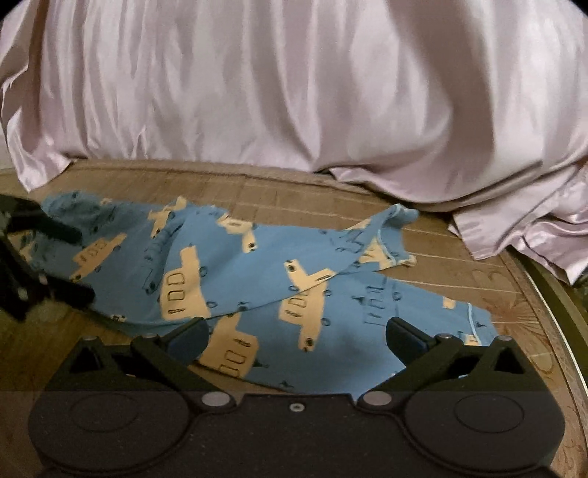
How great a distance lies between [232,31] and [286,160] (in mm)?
274

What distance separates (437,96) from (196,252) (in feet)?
1.367

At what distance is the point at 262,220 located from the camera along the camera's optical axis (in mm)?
392

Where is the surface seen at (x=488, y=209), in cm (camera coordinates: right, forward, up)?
(34.3, 41.3, 8.7)

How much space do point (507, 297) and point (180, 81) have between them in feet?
2.207

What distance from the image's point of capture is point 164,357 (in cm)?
7.2

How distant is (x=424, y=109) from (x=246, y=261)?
0.360 meters

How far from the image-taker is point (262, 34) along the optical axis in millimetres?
343

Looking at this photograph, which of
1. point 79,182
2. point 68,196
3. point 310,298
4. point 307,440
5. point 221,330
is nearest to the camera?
point 307,440

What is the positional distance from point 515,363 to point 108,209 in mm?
461

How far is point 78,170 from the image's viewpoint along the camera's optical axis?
459mm

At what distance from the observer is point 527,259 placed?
417mm

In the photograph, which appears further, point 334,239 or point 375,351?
point 334,239

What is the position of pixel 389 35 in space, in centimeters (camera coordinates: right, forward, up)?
(13.6, 30.4, 33.9)

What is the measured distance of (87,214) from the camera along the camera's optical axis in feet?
1.063

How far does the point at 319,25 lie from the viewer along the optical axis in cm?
32.1

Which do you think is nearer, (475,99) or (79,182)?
(475,99)

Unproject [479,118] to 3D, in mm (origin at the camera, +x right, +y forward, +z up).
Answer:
(257, 300, 199)

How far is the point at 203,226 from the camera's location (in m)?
0.338

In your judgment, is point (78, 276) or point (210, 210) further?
point (210, 210)

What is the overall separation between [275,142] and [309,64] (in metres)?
0.163

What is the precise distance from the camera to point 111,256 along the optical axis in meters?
0.285

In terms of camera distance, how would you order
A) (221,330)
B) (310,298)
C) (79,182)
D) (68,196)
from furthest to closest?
(79,182) → (68,196) → (310,298) → (221,330)
